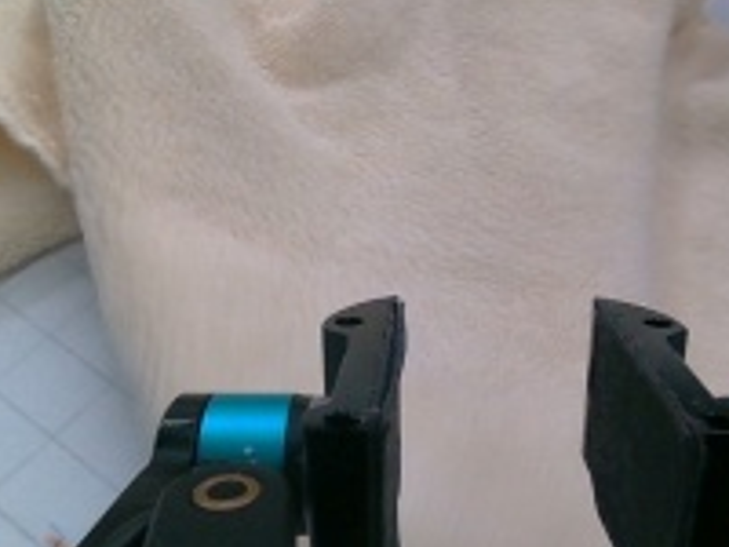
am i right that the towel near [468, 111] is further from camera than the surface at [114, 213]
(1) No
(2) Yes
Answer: (2)
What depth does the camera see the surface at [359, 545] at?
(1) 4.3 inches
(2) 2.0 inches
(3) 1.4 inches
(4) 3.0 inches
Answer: (4)
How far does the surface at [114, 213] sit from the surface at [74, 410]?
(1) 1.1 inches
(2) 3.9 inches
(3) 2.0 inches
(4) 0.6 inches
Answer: (3)
